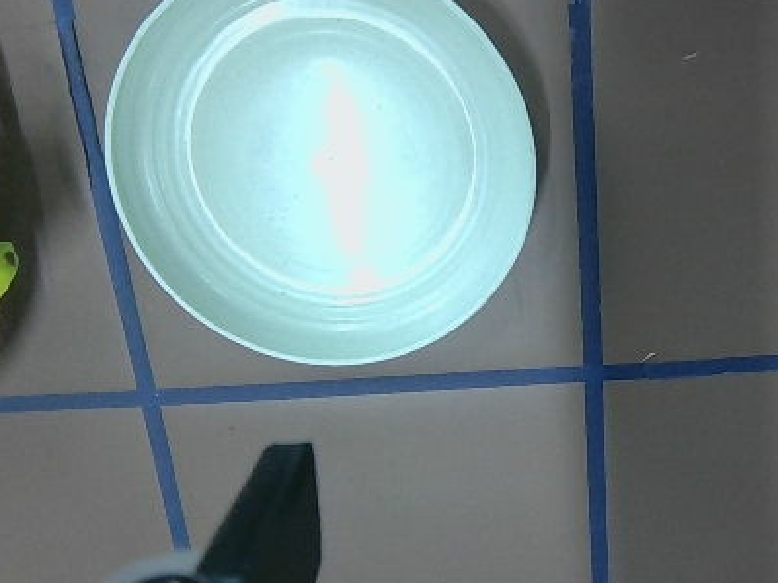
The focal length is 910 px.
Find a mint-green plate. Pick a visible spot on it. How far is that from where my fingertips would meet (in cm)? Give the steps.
Where the fingertips would meet: at (590, 456), depth: about 15.9 cm
Mint-green plate: at (320, 149), depth: about 43.4 cm
Forward = object depth - fingertip depth = 43.4 - 15.9 = 27.5 cm
Right of the fingertips: about -10.8 cm
Down from the fingertips: about -8.0 cm
Straight-line distance = sqrt(forward^2 + right^2 + down^2) = sqrt(27.5^2 + (-10.8)^2 + (-8.0)^2) = 30.6 cm
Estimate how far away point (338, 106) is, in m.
0.427
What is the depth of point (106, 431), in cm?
49.7
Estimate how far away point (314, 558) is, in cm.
14.3
